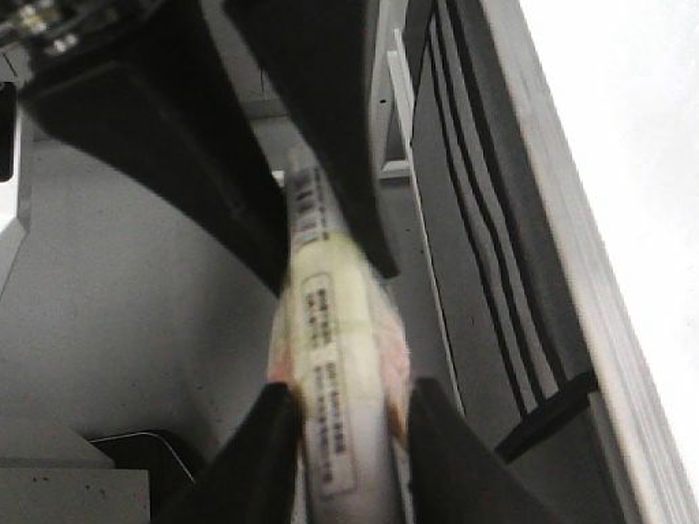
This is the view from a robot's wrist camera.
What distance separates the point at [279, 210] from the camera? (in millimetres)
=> 145 millimetres
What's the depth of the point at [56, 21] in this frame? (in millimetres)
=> 95 millimetres
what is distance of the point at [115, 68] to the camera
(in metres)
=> 0.101 metres
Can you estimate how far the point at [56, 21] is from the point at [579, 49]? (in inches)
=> 11.0 inches
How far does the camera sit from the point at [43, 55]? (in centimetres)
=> 10.2 centimetres
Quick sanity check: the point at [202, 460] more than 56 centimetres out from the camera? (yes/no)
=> yes
